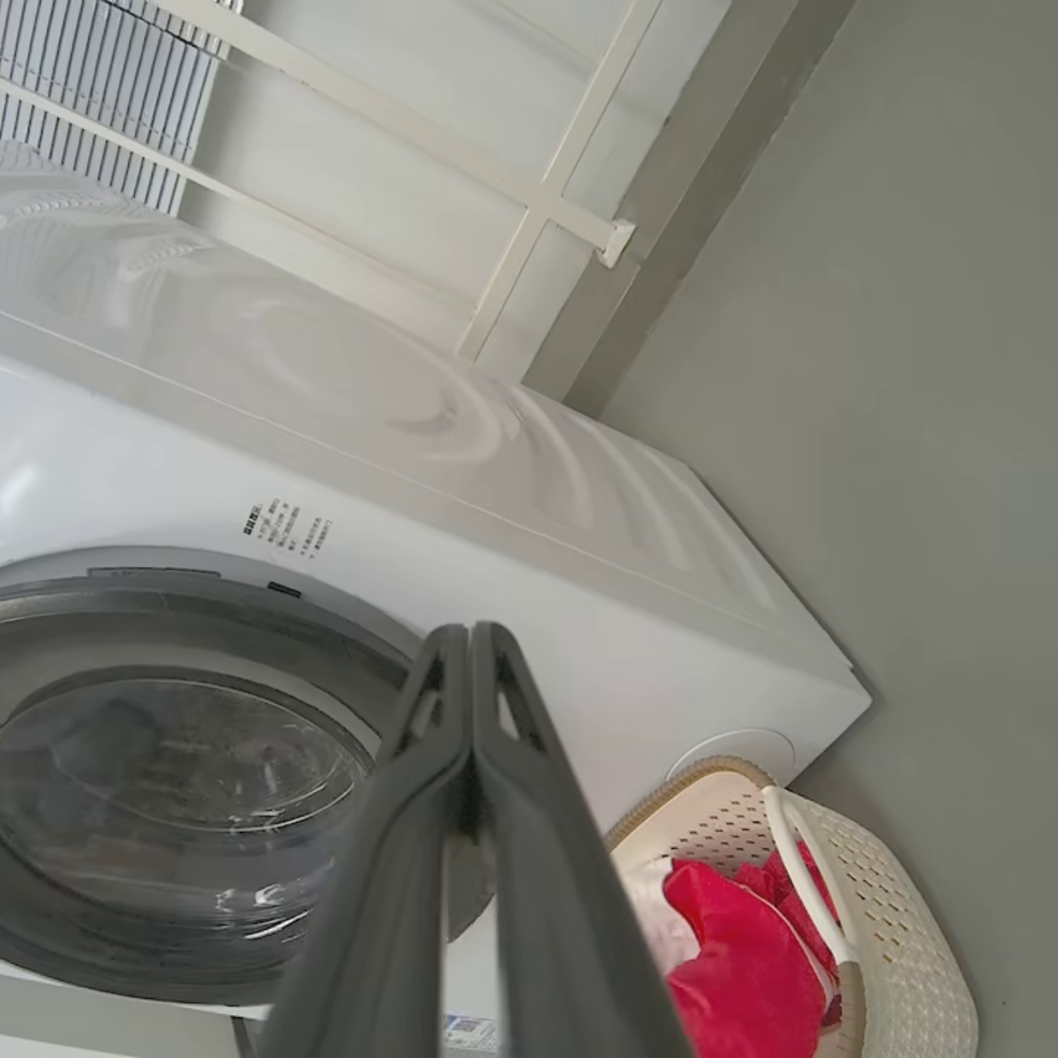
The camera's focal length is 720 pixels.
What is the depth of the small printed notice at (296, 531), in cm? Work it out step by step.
Real span ≈ 4.7 cm
Endpoints: (250, 511), (323, 544)
Span in the image = √((323 - 250)² + (544 - 511)²) = 80 px
Distance = focal length × real span / span in the image = 720 × 4.7 / 80 = 42.3 cm
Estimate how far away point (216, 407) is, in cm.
42.6
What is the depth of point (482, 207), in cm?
116.3
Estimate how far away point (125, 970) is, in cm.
61.0
